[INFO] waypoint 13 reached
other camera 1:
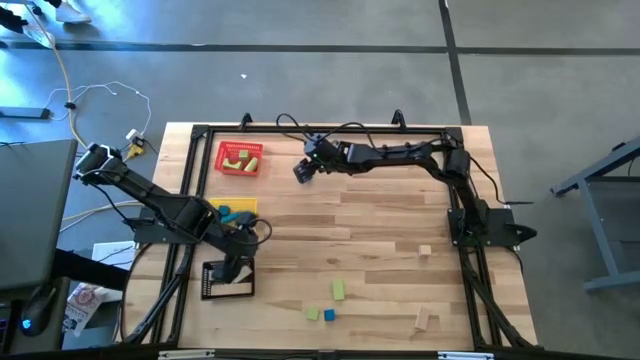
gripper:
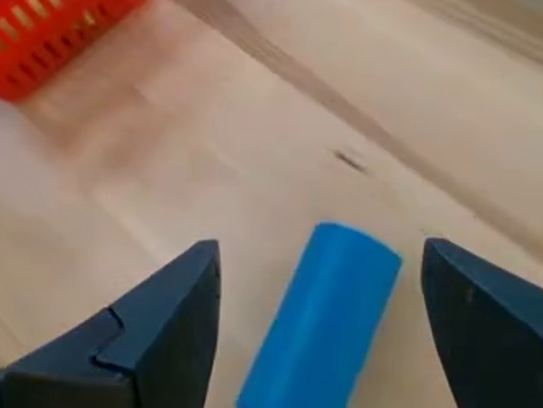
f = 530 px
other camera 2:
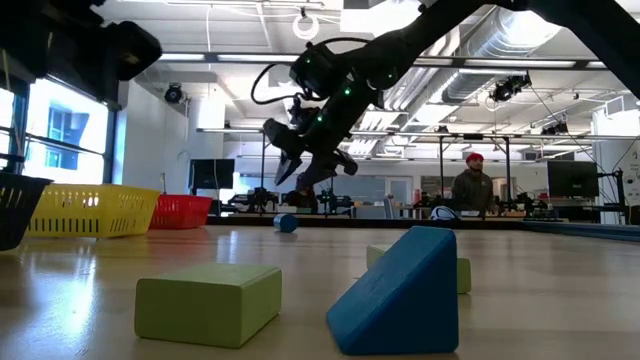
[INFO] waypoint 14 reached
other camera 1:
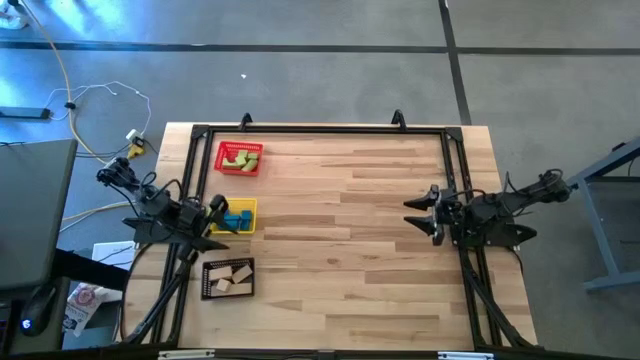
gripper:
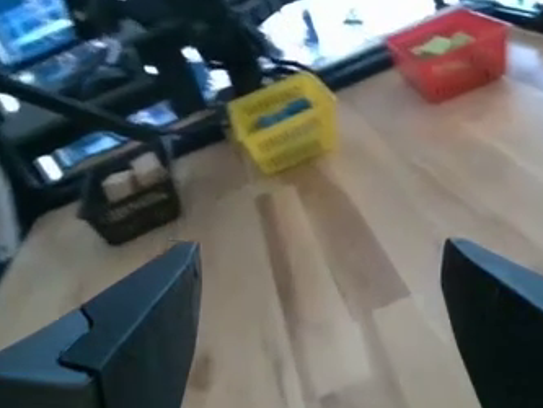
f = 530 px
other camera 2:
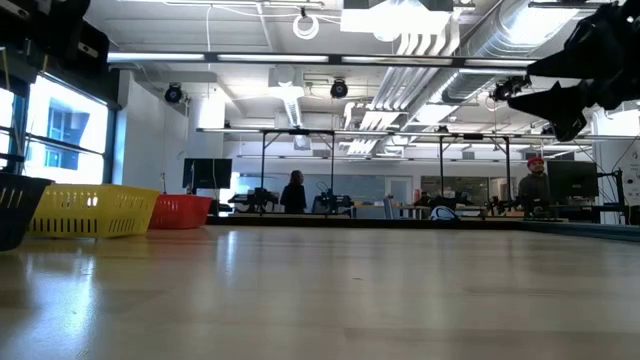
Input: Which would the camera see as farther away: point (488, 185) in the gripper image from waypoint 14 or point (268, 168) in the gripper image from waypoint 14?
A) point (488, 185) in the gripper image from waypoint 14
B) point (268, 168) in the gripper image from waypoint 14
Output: B
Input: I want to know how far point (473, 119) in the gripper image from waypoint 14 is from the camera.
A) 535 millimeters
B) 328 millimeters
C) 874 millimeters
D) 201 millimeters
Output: A
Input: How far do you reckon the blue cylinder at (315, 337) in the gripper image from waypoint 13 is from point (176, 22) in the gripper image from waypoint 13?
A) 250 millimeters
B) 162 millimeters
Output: B
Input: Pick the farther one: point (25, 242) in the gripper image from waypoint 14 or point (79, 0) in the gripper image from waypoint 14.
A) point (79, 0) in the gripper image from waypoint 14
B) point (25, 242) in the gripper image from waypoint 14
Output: B
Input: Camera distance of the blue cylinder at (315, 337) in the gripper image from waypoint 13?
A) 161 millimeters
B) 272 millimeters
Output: A
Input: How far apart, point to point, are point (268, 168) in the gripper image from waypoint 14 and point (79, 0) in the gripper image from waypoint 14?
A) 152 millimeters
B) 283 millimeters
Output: B
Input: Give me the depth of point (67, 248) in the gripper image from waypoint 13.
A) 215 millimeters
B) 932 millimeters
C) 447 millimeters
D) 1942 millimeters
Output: A
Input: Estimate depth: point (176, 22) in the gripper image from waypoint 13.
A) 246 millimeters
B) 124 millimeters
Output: A
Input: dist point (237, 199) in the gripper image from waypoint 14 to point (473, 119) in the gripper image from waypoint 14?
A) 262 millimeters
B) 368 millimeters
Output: A
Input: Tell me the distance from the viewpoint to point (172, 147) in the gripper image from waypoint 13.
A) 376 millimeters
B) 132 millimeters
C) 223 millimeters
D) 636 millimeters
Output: C
